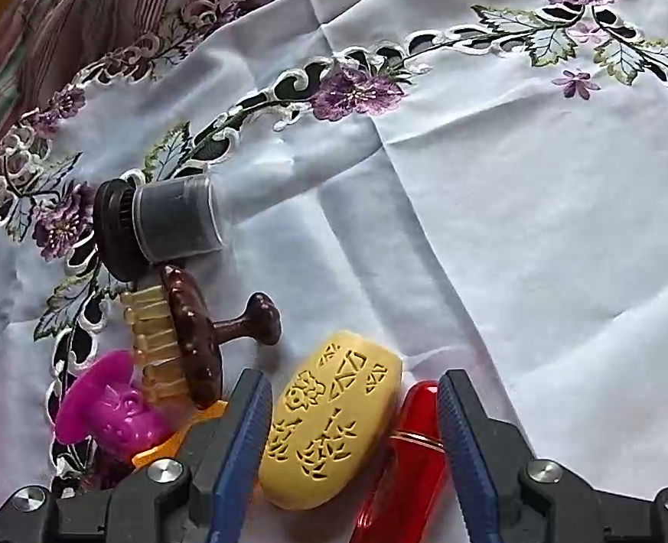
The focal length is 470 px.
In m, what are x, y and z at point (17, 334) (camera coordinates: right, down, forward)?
(-0.218, 0.045, 0.270)

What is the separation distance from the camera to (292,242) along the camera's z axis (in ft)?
0.804

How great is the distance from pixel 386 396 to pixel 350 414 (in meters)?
0.016

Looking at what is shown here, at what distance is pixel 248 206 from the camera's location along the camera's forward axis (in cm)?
26.6

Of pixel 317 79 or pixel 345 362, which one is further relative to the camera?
pixel 317 79

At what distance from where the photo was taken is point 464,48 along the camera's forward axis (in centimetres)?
28.8

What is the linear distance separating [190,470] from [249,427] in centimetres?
2.0

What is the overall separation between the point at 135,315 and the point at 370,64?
0.228 meters

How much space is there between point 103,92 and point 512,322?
40.4 centimetres

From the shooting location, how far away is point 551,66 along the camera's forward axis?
259mm

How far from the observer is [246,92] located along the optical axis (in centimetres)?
32.1

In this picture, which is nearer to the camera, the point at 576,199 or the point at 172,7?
the point at 576,199

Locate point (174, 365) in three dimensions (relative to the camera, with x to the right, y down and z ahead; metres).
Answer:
(-0.064, 0.038, 0.179)

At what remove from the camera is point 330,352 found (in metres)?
0.185

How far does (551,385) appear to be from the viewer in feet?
0.558

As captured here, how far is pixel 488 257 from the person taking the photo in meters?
0.208

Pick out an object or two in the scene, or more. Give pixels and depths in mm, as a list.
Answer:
- red capsule (402, 495): 148 mm
- yellow oval case (332, 433): 165 mm
